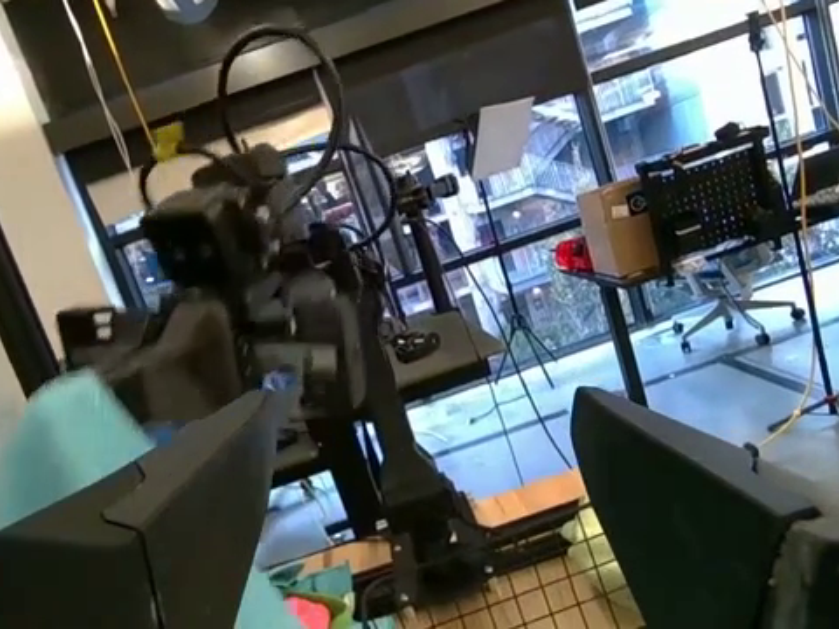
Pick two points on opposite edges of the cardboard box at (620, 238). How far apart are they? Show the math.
Actual size ≈ 37.1 cm
Edge pixels: (607, 186), (629, 274)
Size in pixels = √((629 - 607)² + (274 - 186)²) = 91 px
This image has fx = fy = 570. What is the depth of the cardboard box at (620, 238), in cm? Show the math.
Distance = focal length × actual size / size in pixels = 570 × 37.1 / 91 = 232.4 cm
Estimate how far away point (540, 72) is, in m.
3.380
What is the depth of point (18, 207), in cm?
332.8
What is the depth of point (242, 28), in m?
3.258
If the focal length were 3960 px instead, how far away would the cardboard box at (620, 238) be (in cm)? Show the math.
Distance = focal length × actual size / size in pixels = 3960 × 37.1 / 91 = 1614.5 cm
